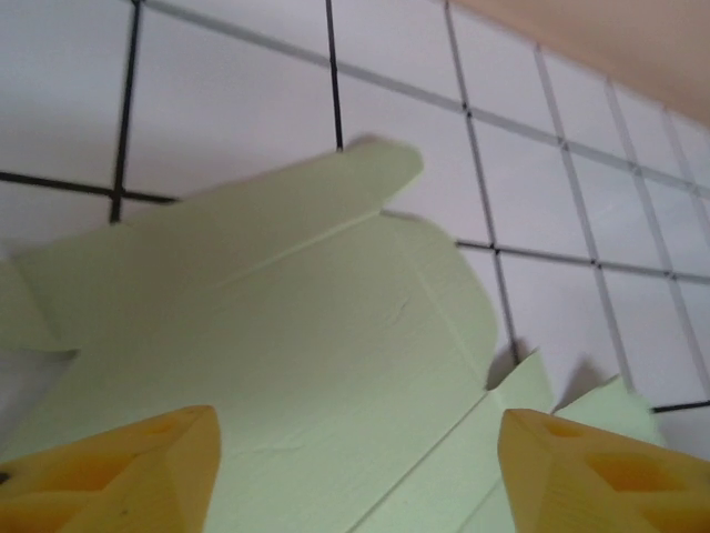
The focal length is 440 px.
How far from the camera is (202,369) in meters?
0.16

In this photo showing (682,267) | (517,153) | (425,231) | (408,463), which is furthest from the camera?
(682,267)

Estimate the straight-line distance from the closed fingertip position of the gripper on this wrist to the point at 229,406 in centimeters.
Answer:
8.5

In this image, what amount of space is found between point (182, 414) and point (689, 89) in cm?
61.1

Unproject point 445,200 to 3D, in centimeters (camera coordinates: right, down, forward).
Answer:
(5.4, -4.0, 25.5)

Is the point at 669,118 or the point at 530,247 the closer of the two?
the point at 530,247

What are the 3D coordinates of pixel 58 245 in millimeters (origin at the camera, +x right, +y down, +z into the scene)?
(-103, -8, 152)

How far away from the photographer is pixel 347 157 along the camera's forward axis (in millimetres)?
230

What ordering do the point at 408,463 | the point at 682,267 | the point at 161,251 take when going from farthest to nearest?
the point at 682,267
the point at 408,463
the point at 161,251

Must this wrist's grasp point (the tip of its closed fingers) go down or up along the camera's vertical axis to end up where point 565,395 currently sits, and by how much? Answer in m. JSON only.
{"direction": "down", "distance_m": 0.038}

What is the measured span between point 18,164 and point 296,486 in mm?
154

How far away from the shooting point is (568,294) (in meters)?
0.28

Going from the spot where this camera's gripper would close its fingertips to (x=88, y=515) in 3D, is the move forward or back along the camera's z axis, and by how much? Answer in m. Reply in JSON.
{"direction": "back", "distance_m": 0.038}

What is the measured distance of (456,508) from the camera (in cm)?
19.4

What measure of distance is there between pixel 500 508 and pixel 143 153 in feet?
0.73

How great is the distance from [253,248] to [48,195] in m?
0.08

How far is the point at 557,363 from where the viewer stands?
255 millimetres

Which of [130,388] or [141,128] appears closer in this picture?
[130,388]

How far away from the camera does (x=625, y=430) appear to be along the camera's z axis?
265 millimetres

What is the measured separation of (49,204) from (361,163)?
0.14 m

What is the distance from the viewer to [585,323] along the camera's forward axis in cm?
28.1

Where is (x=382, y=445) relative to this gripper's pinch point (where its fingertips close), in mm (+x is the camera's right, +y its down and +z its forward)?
(11, 41, 92)

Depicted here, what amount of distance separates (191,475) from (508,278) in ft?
0.72

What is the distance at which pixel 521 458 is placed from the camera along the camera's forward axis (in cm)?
8.3

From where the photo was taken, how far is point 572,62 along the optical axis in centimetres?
39.6

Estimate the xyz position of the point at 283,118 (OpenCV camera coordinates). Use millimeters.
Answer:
(-34, -75, 218)

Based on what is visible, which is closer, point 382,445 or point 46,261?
point 46,261
